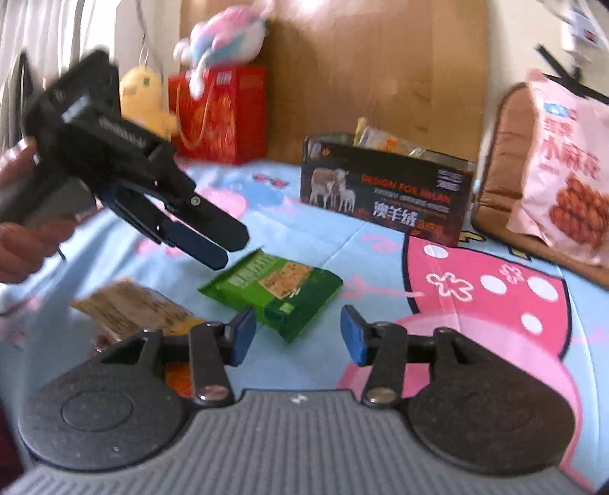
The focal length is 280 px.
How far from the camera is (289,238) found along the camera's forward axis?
0.882ft

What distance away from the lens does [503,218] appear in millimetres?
334

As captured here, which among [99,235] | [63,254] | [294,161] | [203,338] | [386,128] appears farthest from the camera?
[294,161]

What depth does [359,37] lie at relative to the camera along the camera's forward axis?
37.1cm

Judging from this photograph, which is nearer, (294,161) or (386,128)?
(386,128)

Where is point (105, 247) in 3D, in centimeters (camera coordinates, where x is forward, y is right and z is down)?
(24.2, -19.9, 0.3)

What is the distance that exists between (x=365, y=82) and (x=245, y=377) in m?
0.460

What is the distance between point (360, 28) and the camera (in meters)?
0.362

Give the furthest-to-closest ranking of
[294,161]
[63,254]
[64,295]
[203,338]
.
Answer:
[294,161]
[63,254]
[64,295]
[203,338]

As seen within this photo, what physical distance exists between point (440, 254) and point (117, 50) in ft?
3.016

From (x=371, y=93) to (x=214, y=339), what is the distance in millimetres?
461

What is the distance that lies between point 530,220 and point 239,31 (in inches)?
21.57

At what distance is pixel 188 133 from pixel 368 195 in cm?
41.3

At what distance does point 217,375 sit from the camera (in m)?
0.063

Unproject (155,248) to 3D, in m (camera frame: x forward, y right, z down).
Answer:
(0.246, -0.137, 0.003)

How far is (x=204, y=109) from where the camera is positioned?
1.550 feet

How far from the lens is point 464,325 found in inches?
6.61

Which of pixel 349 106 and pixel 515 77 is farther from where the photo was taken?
pixel 349 106

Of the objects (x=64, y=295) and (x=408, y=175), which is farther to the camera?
(x=408, y=175)

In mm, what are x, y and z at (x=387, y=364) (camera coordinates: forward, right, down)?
(68, 24, 32)

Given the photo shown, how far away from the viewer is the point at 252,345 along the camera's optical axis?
159 mm

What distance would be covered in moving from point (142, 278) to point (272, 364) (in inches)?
5.31

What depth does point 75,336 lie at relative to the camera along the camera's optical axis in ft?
0.480
